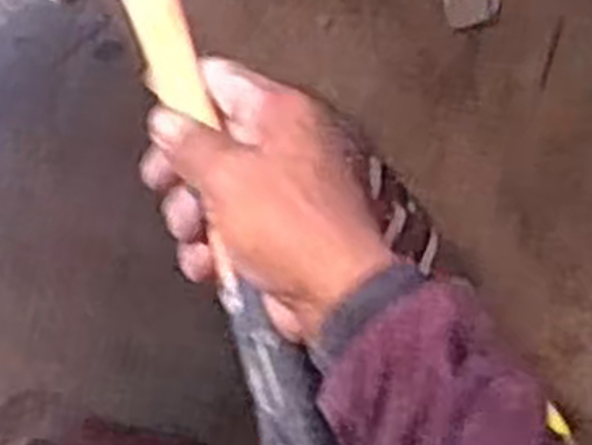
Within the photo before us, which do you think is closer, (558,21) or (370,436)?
(370,436)

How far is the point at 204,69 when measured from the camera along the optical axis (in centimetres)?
52.0

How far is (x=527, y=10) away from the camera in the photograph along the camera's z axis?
1.18 metres

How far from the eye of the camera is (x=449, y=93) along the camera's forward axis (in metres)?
1.22

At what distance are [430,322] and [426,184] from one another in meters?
0.83

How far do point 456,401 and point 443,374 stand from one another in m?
0.01

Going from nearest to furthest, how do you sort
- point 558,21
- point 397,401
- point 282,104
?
point 397,401
point 282,104
point 558,21

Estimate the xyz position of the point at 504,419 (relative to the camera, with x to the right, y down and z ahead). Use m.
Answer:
(0.072, 0.068, 0.411)

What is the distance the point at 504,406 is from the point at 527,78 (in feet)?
2.74

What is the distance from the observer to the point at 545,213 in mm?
1257

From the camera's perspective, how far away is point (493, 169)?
1242mm

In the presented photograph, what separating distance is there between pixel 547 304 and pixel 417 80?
284mm

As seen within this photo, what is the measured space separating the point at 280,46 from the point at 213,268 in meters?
0.78

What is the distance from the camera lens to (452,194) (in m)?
1.25

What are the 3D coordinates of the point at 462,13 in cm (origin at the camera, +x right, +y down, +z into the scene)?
(16.7, -21.0, 118.9)

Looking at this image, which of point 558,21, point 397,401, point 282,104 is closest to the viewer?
point 397,401

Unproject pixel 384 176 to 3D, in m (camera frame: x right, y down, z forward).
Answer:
(0.091, -0.048, 1.218)

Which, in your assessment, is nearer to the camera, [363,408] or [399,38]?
[363,408]

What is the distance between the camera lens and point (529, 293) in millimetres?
1280

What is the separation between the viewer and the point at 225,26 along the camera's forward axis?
4.121 feet

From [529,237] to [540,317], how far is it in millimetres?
91

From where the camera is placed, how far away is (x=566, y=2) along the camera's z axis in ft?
3.85

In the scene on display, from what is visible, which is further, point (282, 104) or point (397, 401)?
point (282, 104)
